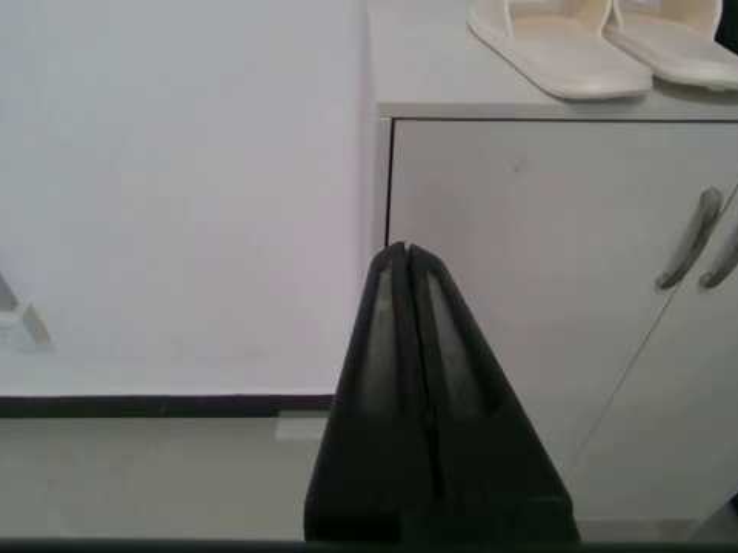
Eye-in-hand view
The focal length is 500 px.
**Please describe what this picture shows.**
The picture shows a dark gripper in front of a white cabinet with metal handles, with a pair of pale slippers resting on top and a plain white wall to the left.

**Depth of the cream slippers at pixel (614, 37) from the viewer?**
about 0.293 m

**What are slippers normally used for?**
Wearing on the feet indoors

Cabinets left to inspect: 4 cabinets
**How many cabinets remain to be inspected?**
There are 4 cabinets left to inspect.

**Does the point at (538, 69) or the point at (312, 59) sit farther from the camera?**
the point at (312, 59)

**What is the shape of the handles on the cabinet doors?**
The handles have a curved, bow-like shape.

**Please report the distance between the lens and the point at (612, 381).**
about 0.409 m

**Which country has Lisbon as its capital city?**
Portugal

